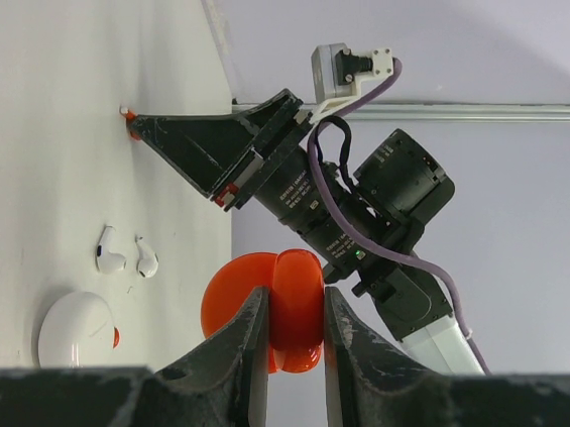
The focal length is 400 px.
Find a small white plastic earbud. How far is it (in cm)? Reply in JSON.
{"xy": [109, 261], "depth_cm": 24.4}
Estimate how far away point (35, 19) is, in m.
0.187
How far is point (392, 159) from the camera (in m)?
0.306
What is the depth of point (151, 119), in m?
0.290
